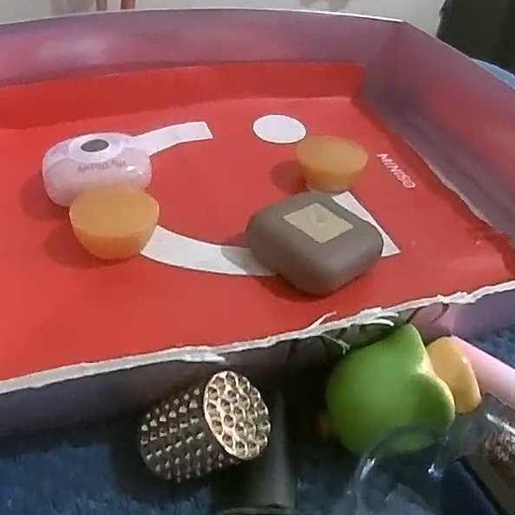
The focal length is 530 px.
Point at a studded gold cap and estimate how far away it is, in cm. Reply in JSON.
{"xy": [214, 423], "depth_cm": 13.4}
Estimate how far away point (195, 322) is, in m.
0.198
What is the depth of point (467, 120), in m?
0.290
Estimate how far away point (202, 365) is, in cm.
14.1
